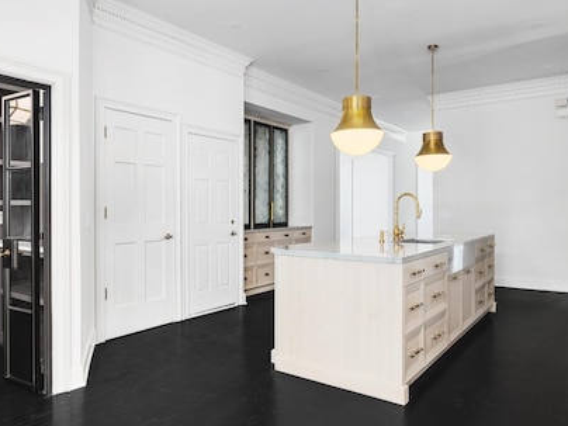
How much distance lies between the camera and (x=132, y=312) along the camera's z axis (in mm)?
4126

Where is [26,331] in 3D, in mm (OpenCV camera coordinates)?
(-1673, 765, 2854)

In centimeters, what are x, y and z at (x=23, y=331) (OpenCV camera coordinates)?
(-170, 77, 287)

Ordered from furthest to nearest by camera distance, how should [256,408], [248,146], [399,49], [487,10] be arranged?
[248,146], [399,49], [487,10], [256,408]

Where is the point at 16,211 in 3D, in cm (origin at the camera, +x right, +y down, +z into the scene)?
(-176, -1, 288)

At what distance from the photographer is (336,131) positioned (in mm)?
3296

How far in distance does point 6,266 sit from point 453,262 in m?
3.27

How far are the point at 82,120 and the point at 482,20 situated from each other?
12.2ft

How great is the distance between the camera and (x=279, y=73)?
19.8ft

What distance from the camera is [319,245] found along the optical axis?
3.50 meters

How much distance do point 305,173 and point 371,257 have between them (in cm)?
436

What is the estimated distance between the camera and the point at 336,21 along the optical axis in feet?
14.2

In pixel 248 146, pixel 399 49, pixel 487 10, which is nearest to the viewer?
pixel 487 10

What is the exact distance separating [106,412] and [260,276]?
365cm

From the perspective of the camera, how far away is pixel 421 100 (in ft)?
25.0

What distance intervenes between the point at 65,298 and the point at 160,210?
5.63 feet

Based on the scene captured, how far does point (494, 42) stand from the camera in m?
5.07

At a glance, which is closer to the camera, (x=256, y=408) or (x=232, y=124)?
(x=256, y=408)

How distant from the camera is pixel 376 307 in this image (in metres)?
2.86

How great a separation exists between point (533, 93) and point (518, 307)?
123 inches

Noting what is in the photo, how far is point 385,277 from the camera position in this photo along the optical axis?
2.83m

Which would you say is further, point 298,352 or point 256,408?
point 298,352

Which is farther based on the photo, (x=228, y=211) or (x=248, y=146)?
(x=248, y=146)
